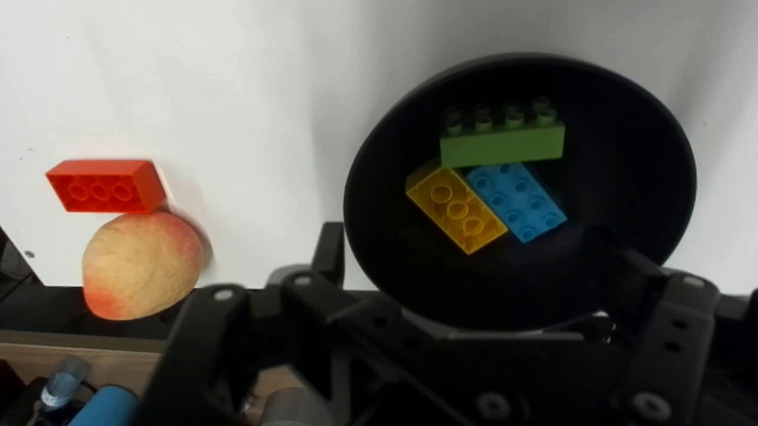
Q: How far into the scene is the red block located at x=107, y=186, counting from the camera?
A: Its depth is about 29.4 cm.
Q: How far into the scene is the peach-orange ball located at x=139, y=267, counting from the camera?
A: Its depth is about 28.0 cm.
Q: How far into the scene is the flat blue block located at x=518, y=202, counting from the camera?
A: Its depth is about 25.1 cm.
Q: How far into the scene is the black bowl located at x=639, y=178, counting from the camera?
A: Its depth is about 22.2 cm.
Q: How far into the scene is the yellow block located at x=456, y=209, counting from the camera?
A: Its depth is about 26.0 cm.
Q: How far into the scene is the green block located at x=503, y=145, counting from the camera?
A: Its depth is about 21.7 cm.
